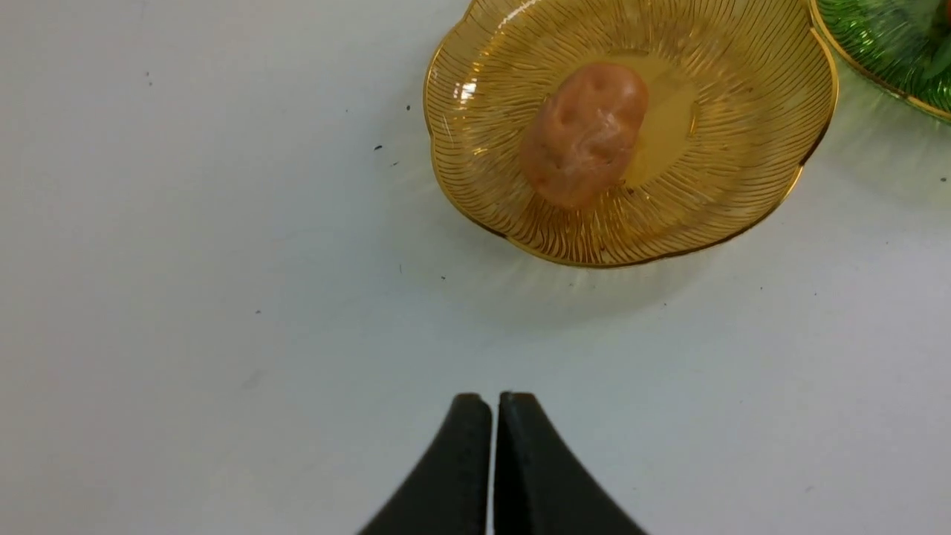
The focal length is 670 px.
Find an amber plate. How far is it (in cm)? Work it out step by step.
Pixel: (731, 56)
Endpoints: (430, 133), (823, 133)
Span in the image = 823 - 430 = 393 px
Physical span ~ 23.1 cm
Distance from the camera = focal length * physical span / span in the image = 670 * 23.1 / 393 = 39.4 cm
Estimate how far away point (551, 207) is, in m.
0.429
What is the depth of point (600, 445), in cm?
38.5
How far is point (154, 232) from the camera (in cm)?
51.3
